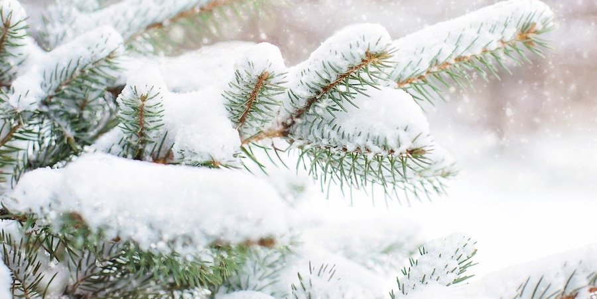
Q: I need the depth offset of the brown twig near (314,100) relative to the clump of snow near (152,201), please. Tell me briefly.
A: Around 7.9 centimeters, I think.
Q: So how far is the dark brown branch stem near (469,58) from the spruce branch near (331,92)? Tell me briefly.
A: Close to 11.9 centimeters.
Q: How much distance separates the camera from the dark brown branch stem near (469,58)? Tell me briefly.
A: 48.0 centimeters, roughly.
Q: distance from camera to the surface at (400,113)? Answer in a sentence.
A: It's 40.9 centimeters away.
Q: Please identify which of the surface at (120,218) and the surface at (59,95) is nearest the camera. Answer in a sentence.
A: It's the surface at (120,218).
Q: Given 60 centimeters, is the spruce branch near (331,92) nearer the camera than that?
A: yes
